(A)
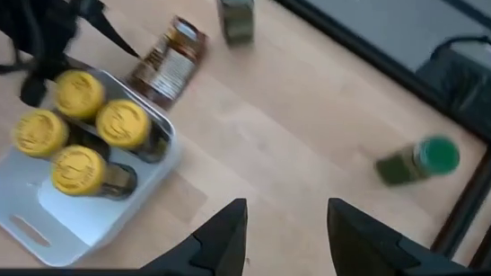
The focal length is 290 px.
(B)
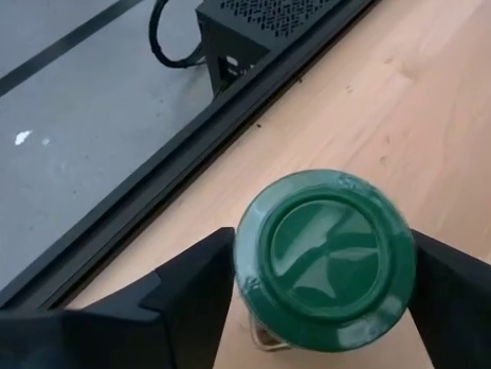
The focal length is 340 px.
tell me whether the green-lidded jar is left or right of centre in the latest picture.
Right

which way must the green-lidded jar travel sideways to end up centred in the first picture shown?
Left

